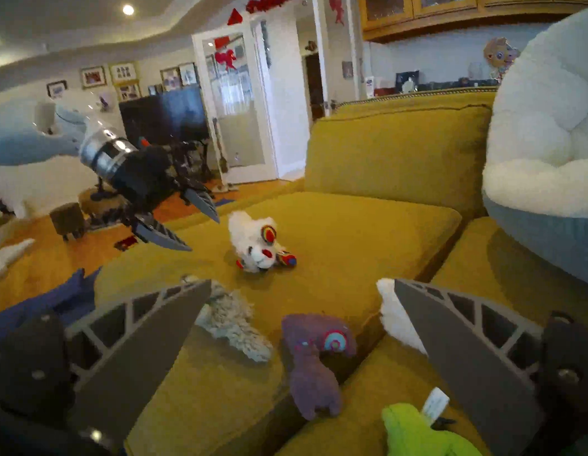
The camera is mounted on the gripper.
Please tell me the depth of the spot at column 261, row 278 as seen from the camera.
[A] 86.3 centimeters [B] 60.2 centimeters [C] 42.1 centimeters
C
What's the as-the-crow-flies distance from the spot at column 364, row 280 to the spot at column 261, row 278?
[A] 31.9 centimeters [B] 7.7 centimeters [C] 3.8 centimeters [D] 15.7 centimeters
D
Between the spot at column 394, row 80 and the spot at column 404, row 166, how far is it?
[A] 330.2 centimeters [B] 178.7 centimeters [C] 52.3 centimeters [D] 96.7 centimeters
B
